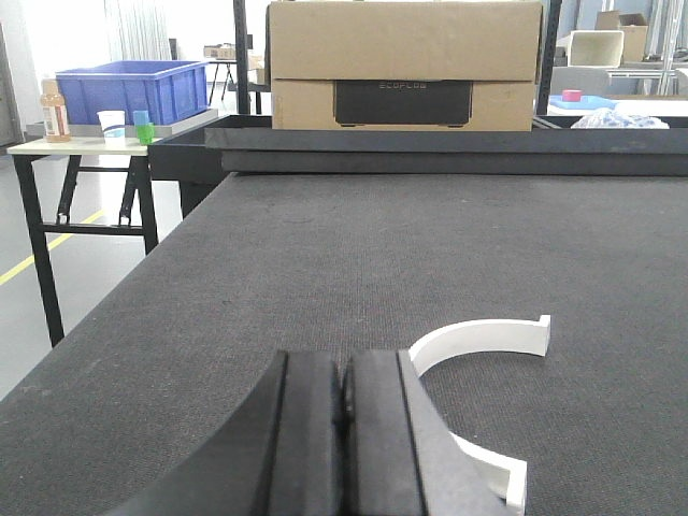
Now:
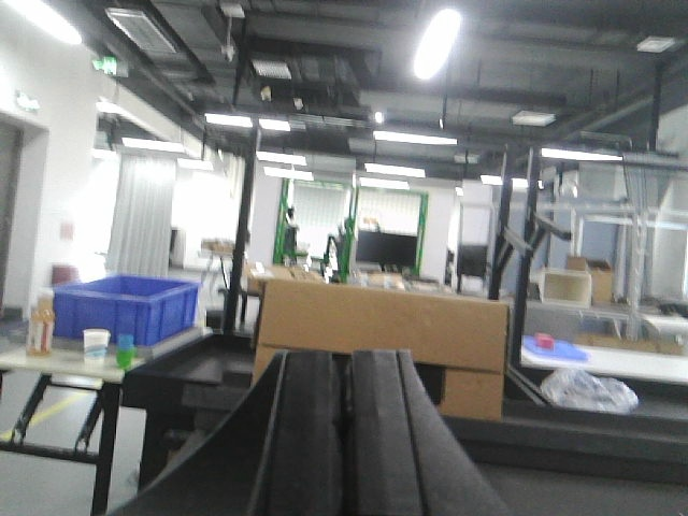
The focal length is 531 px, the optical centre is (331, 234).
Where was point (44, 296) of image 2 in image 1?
[48, 79]
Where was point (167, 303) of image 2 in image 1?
[175, 80]
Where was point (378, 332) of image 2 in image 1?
[399, 52]
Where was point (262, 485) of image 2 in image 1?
on the gripper
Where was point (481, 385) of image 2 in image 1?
[511, 96]
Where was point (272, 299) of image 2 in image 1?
[277, 26]
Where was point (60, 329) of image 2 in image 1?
[74, 116]
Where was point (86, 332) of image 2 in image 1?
[100, 114]
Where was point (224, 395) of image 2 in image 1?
[247, 134]
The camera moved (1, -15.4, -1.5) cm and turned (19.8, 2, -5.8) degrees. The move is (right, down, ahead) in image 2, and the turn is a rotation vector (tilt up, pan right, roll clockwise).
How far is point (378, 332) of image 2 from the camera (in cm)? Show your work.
Same point in image 1: (399, 52)
Lens distortion: small
With the camera's turn undone = (399, 52) rotated by (-19.8, -2, 5.8) degrees = (385, 249)
Parallax in y = 249 − 332 = -83 px
Pixels from centre = 249 − 234 = 15 px
Depth = (focal length × move down − pixels from centre × move ahead) / parallax = (531 × (-15.4) − 15 × (-1.5)) / (-83) = (-8177.4 − (-22.5)) / (-83) = -8154.9 / (-83) = 98.3 cm
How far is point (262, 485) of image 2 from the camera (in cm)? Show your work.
Same point in image 1: it moves with the camera, so can't triangulate
Depth ≈ 7.0 cm
